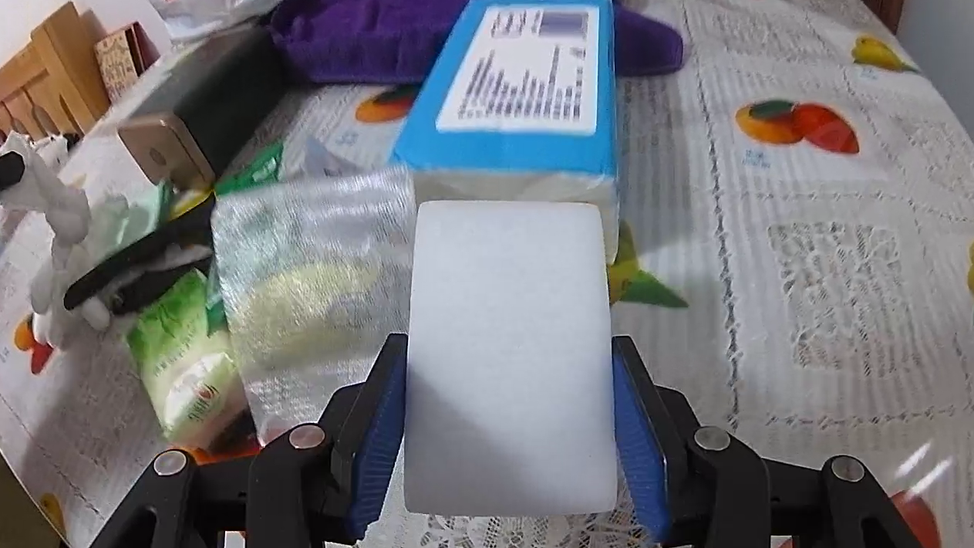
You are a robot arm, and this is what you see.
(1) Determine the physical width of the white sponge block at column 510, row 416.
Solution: 1.9 inches
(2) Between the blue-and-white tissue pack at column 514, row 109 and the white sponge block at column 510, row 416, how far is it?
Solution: 4.8 inches
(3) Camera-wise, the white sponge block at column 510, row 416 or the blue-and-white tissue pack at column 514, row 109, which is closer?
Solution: the white sponge block
